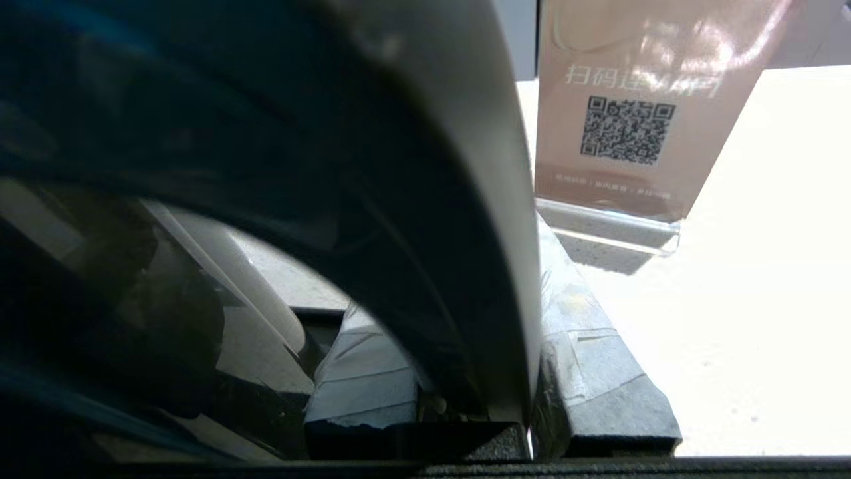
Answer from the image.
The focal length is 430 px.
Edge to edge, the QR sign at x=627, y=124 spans four centimetres.
